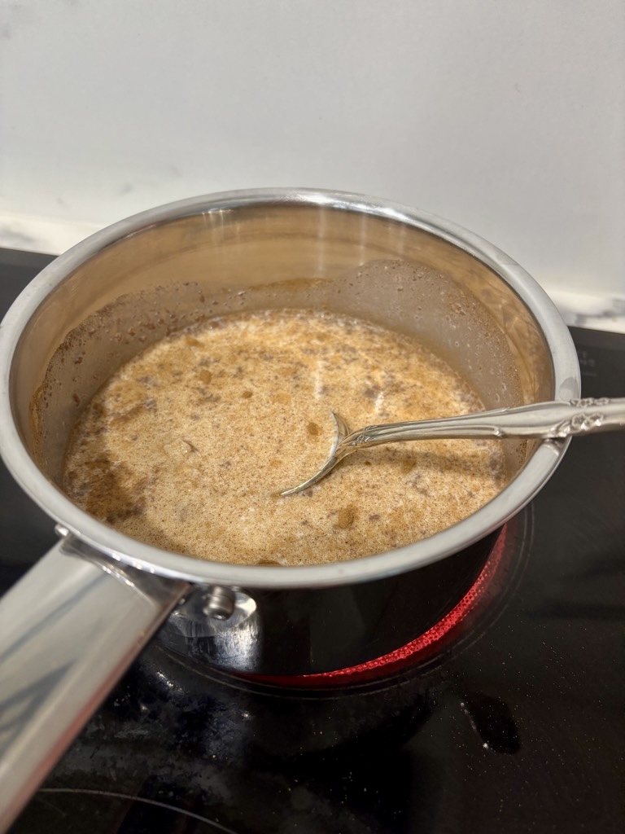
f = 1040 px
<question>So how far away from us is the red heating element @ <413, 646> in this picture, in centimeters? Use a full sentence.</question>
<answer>Looking through the camera, the red heating element @ <413, 646> is about 33.4 centimeters away.</answer>
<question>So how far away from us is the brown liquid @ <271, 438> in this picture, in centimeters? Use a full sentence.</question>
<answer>Looking through the camera, the brown liquid @ <271, 438> is about 37.0 centimeters away.</answer>
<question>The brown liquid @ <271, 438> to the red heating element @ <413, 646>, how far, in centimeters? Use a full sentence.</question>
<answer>A straight line from the brown liquid @ <271, 438> to the red heating element @ <413, 646> would be 8.8 centimeters long.</answer>
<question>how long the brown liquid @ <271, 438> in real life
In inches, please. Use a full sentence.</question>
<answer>In the real world, the longest dimension of the brown liquid @ <271, 438> is about 5.9 inches.</answer>
